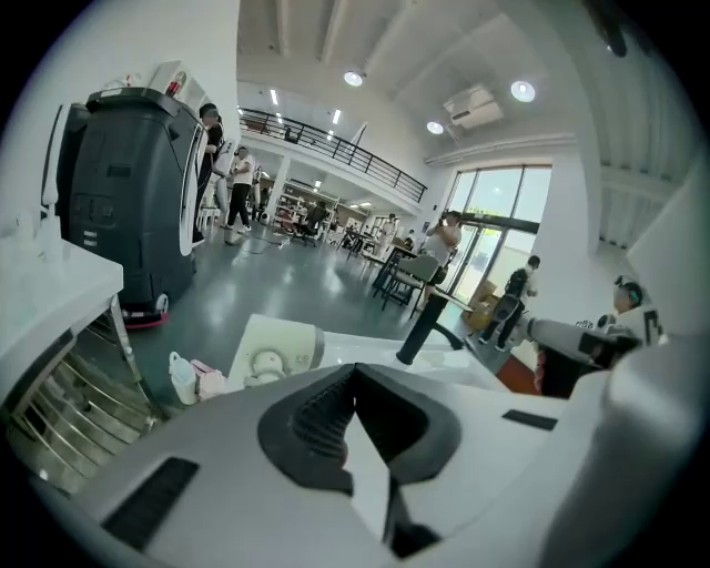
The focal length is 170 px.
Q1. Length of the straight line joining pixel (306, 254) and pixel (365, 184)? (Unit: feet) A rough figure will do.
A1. around 12 feet

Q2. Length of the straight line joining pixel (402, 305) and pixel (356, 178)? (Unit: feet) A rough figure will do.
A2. around 15 feet

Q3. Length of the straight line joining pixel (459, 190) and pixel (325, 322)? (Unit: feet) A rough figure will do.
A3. around 20 feet

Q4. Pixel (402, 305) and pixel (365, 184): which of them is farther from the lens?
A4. pixel (365, 184)

